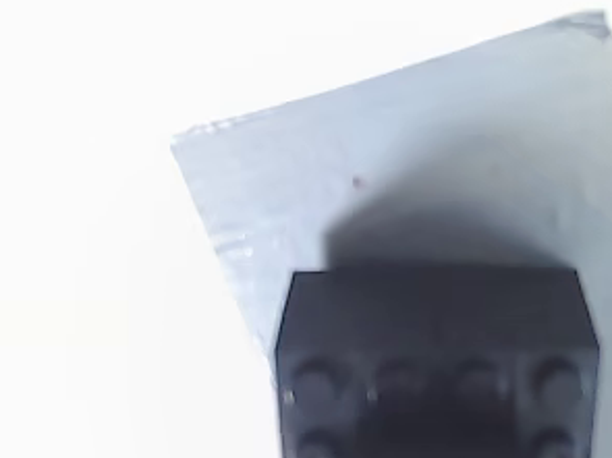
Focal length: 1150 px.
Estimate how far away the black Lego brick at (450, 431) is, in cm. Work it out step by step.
True size ≈ 3.1 cm
Edges: (279, 431), (592, 431)
Apparent size = 592 - 279 = 313 px
Depth = focal length × true size / apparent size = 1150 × 3.1 / 313 = 11.4 cm
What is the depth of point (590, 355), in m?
0.109
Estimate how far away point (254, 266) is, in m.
0.134
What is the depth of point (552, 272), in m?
0.127
